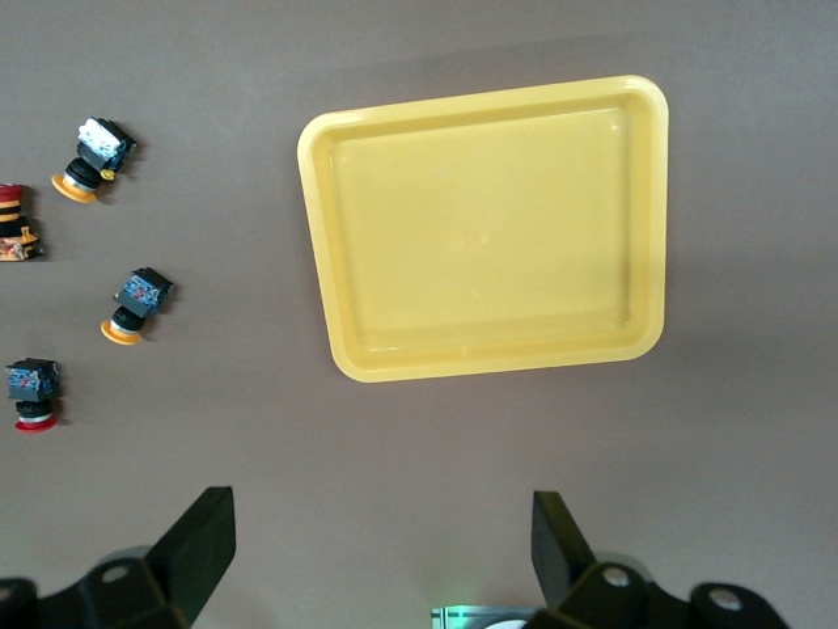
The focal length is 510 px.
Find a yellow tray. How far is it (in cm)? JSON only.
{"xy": [487, 226], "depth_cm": 50.3}
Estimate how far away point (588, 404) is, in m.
0.555
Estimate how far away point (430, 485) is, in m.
0.596
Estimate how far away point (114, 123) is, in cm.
48.9
